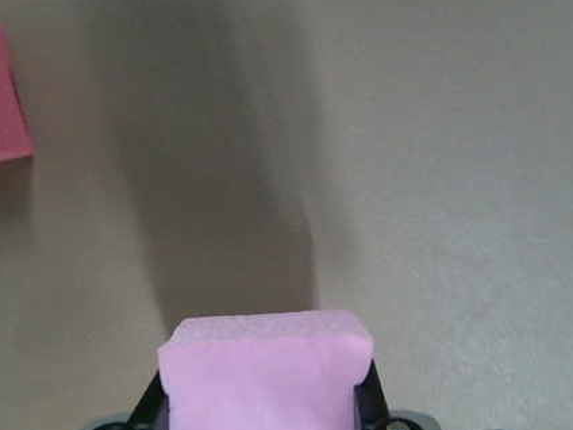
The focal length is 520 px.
Which one is more in the foreground, the pink block near (260, 409) or pixel (68, 240)? Answer: Of the two, the pink block near (260, 409) and pixel (68, 240), the one nearest the camera is the pink block near (260, 409).
Compare pixel (511, 116) with pixel (54, 402): which one is closer to the camera? Answer: Between pixel (54, 402) and pixel (511, 116), the nearer to the camera turns out to be pixel (511, 116).
Distance from the pink block near (260, 409) to pixel (216, 357), in cm? Answer: The pink block near (260, 409) lies at a distance from pixel (216, 357) of about 1.7 centimeters.
Please report the distance between the lens and pixel (170, 211). Measure in cm. Answer: From the lens, pixel (170, 211) is about 23.8 centimeters away.
how far away is pixel (241, 391) from the camera in this shot
Measure in cm. Answer: From where the picture was taken, pixel (241, 391) is about 13.4 centimeters away.
For the log: distance between pixel (276, 57) and pixel (68, 240), in cm? Answer: Pixel (68, 240) lies at a distance from pixel (276, 57) of about 12.6 centimeters.
How much distance separates the camera from pixel (276, 57), in cm? Answer: The range from the camera to pixel (276, 57) is 22.5 centimeters.
Pixel (170, 211) and pixel (241, 391): distance, in cm? Answer: The estimated distance from pixel (241, 391) to pixel (170, 211) is 12.0 centimeters.
